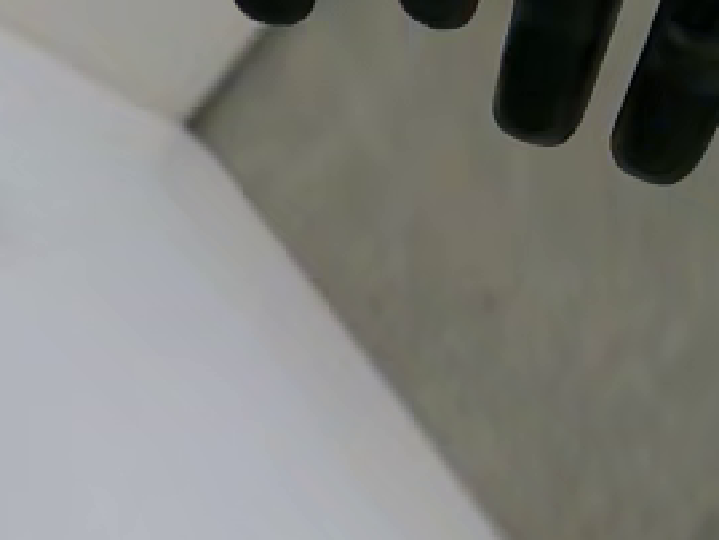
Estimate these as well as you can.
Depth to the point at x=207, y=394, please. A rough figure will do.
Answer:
57 centimetres
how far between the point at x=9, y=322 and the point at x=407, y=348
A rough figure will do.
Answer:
40 centimetres
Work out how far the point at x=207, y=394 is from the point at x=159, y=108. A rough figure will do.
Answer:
47 centimetres
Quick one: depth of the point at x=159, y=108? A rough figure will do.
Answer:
98 centimetres
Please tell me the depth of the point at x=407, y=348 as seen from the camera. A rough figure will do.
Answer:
83 centimetres
